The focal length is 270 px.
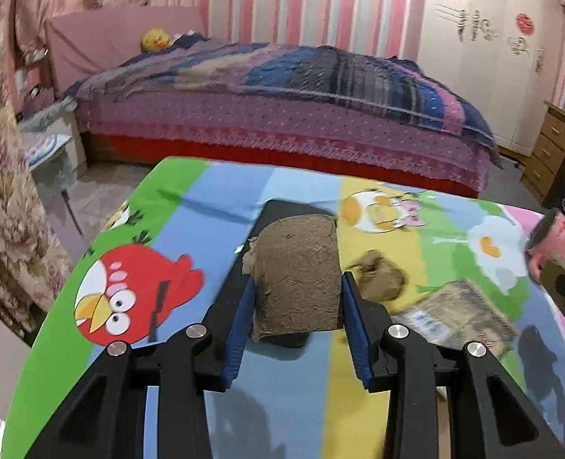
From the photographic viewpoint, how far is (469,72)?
1594mm

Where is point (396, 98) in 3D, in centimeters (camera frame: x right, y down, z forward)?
(40.7, -47.0, 82.6)

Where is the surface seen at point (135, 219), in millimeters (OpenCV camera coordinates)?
(-175, -10, 288)

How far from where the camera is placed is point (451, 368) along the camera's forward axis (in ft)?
0.19

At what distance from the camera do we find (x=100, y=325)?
186 mm

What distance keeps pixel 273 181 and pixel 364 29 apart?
2730 millimetres

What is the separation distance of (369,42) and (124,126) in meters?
2.42

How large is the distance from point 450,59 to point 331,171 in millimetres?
1771

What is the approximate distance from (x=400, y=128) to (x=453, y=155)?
239 millimetres

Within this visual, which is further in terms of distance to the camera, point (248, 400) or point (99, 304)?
point (99, 304)

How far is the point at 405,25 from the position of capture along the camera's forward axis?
192.4cm

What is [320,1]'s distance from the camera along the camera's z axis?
6.463ft

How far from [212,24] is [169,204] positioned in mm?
3071

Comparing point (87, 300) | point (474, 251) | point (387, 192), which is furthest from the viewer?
point (387, 192)

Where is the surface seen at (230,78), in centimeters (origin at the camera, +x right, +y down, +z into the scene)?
(-20.8, -58.2, 91.5)

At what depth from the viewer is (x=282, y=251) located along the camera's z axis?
0.13 meters

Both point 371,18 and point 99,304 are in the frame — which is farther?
point 371,18

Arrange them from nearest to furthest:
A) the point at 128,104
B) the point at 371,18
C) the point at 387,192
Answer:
the point at 387,192
the point at 128,104
the point at 371,18

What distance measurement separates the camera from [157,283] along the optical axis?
228mm

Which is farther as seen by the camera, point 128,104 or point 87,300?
point 128,104

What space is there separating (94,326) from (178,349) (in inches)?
7.40

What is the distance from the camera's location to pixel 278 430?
14.4 cm

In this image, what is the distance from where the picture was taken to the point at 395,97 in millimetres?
827
